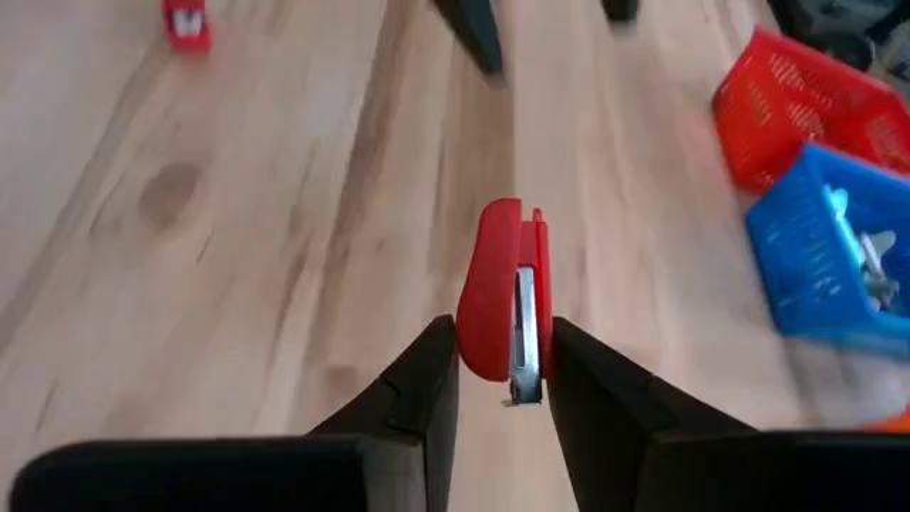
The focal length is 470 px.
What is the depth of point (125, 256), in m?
0.17
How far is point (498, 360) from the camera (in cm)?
9.8
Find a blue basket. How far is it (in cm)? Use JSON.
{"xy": [819, 303], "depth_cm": 25.1}
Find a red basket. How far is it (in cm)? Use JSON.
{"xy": [778, 93], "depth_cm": 30.4}
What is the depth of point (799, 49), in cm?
34.5
